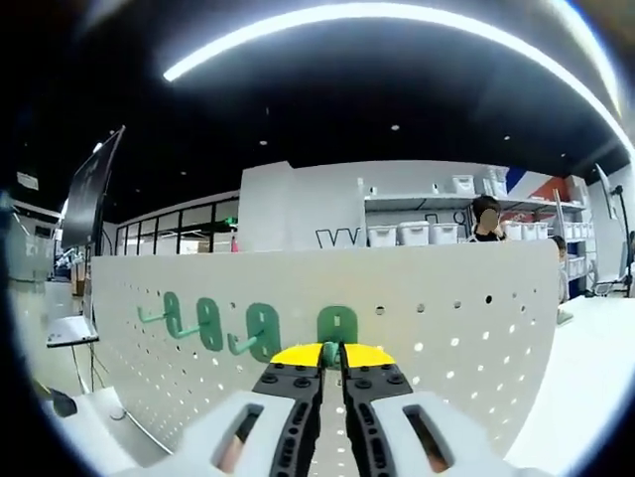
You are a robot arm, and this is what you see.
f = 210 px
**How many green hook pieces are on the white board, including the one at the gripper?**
There are four green hook pieces on the board.

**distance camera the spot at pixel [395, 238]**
Looks like 2.00 metres.

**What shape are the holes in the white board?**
The holes in the white board are round.

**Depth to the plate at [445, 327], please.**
Approximately 0.11 metres.

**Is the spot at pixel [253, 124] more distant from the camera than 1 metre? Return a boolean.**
True

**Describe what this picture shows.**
A gripper with yellow tips reaches toward a green hook on a white pegboard, in a bright room with a dark ceiling and shelves of white bins behind.

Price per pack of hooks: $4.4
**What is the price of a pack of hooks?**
A pack of hooks costs $4.4.

